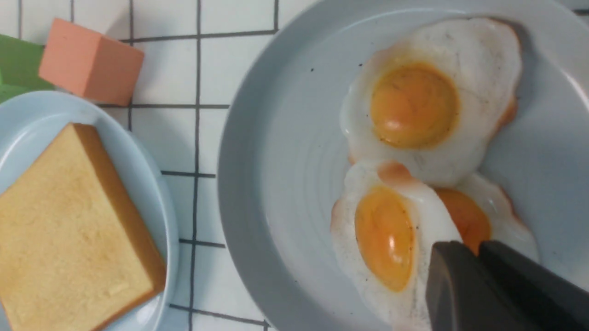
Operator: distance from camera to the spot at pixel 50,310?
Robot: 26.1 centimetres
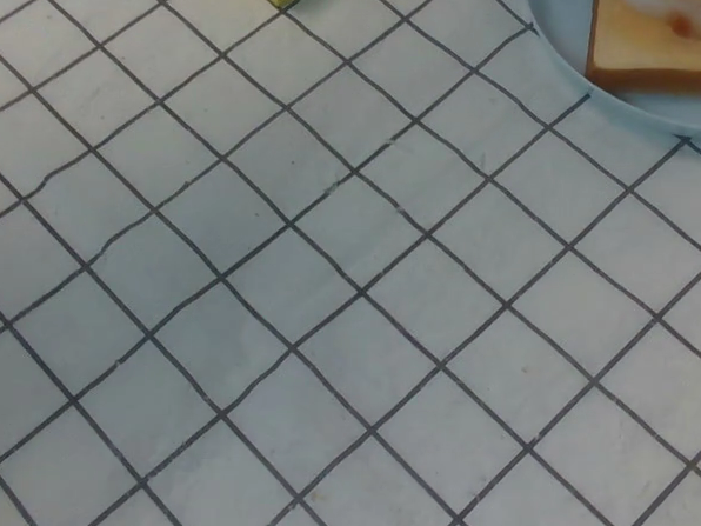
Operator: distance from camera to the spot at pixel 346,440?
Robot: 43.4 centimetres
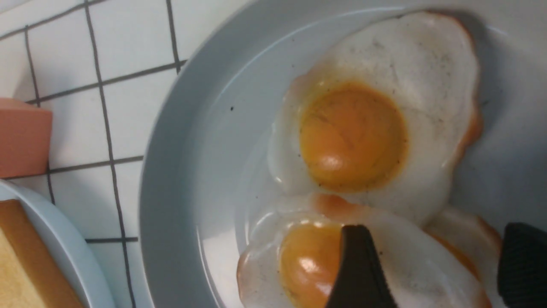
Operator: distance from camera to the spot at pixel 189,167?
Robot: 18.0 centimetres
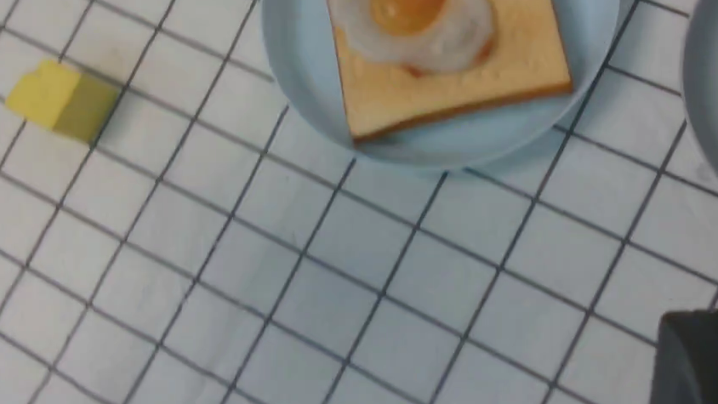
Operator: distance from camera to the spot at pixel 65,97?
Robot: 42.8 centimetres
